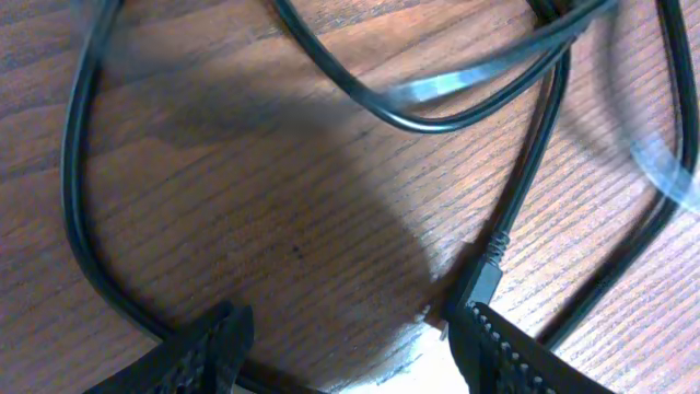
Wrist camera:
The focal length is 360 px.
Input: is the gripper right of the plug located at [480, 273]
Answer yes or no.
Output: No
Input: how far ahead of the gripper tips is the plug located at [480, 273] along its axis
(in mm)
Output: 15 millimeters
